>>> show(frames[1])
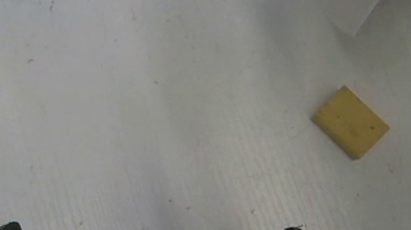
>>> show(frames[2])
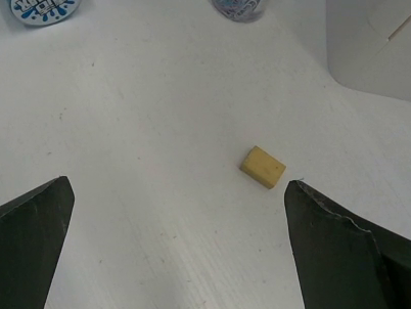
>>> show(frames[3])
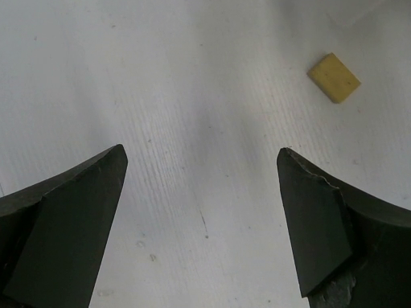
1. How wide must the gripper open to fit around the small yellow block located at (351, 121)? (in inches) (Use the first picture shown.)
About 1.3 in.
